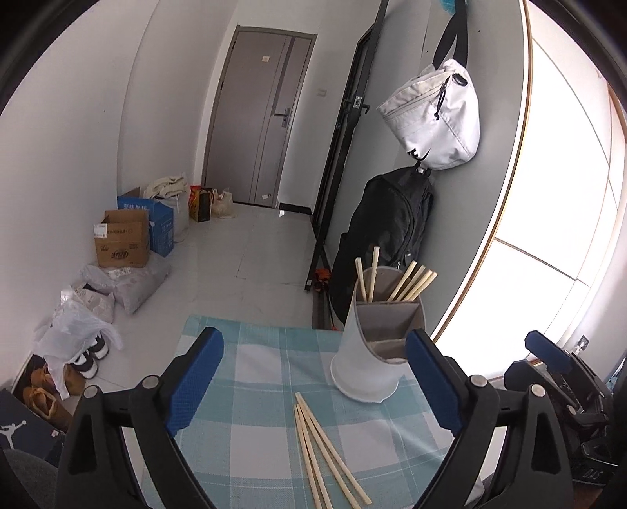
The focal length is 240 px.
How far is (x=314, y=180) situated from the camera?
94.57 inches

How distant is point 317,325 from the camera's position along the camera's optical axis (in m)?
1.06

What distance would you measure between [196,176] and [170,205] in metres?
1.19

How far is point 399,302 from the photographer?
1.045 ft

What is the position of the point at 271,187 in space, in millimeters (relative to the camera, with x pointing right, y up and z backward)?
(-434, 843, -2428)

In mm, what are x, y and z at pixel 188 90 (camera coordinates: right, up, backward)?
(-1005, 1433, -1366)

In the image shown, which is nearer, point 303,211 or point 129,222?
point 129,222

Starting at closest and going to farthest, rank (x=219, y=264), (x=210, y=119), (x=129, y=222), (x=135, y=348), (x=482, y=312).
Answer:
1. (x=482, y=312)
2. (x=135, y=348)
3. (x=129, y=222)
4. (x=219, y=264)
5. (x=210, y=119)

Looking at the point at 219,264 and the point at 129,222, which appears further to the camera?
the point at 219,264

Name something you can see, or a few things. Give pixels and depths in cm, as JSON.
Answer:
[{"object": "blue-and-white checked cloth", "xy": [250, 391], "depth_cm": 29.7}, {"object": "white utensil holder", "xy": [370, 352], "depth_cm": 26.9}]

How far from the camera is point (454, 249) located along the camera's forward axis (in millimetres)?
472

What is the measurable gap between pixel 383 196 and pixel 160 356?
2.926ft

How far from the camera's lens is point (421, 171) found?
56.4 cm

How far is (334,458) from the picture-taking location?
0.23 m

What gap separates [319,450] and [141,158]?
5.381ft

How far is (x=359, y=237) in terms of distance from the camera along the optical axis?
64.4 centimetres

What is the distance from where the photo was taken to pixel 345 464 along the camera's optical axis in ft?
0.74

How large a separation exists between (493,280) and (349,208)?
91.9 cm
